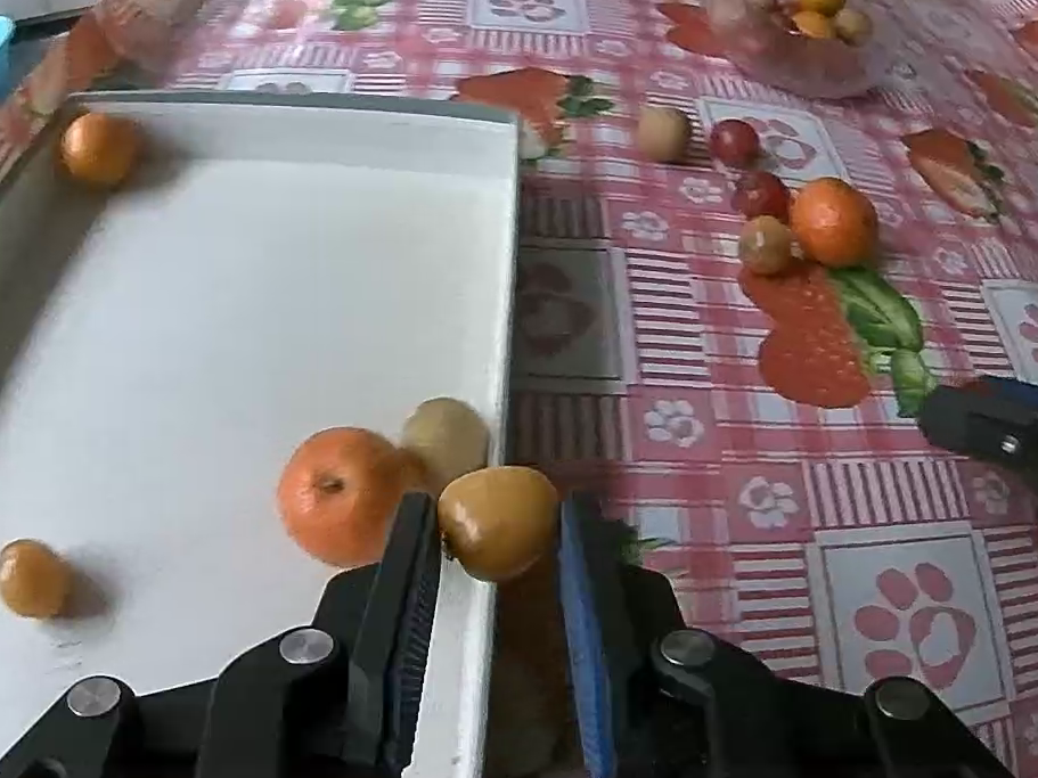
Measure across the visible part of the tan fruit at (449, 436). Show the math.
Physical size ≈ 2.0 cm
Opposite edges: (421, 460), (477, 414)
Size in pixels = sqrt((477 - 421)^2 + (460 - 414)^2) = 72 px
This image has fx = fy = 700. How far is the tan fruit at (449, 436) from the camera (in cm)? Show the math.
Depth = focal length * physical size / size in pixels = 700 * 2.0 / 72 = 19.4 cm
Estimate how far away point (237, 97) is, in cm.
27.1
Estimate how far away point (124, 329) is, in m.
0.232
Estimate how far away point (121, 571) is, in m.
0.177
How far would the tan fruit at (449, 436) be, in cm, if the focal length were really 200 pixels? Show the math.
Depth = focal length * physical size / size in pixels = 200 * 2.0 / 72 = 5.6 cm
